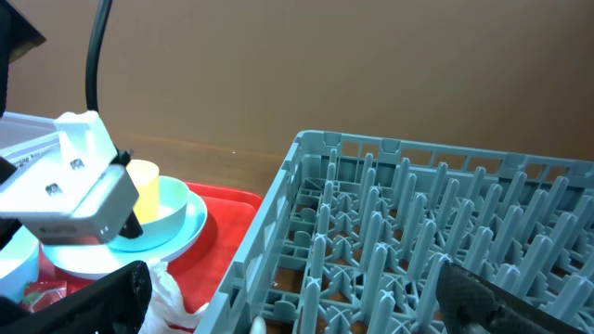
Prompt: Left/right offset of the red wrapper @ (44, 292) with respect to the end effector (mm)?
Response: left 239

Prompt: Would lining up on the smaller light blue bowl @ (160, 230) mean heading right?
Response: no

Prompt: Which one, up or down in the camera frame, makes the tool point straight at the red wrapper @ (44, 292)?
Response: down

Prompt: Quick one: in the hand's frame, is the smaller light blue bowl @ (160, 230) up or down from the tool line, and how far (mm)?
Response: down 135

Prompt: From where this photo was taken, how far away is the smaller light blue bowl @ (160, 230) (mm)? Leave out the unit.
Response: 337

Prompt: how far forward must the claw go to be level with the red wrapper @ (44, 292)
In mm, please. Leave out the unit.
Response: 134

